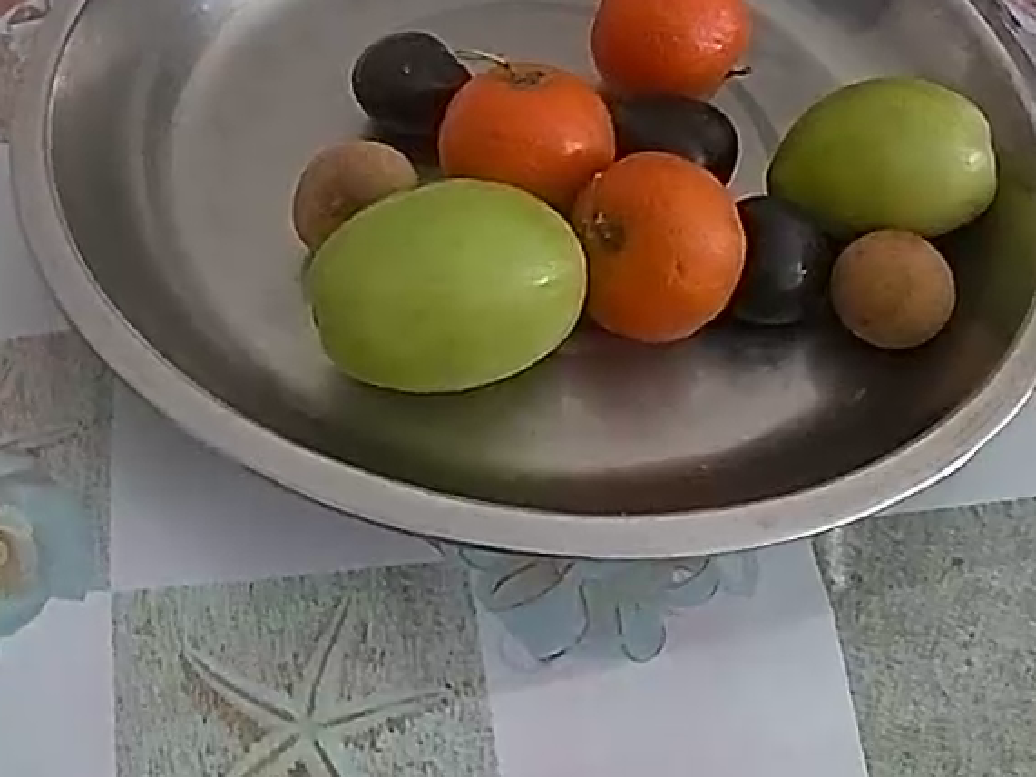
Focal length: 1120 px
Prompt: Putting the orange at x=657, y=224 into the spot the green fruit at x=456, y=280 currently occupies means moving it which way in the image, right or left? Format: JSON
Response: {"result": "left"}

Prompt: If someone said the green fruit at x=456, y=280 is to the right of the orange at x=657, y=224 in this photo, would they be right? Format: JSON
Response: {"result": "no"}

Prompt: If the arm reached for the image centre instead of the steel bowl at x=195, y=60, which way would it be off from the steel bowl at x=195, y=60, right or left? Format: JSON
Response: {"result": "right"}

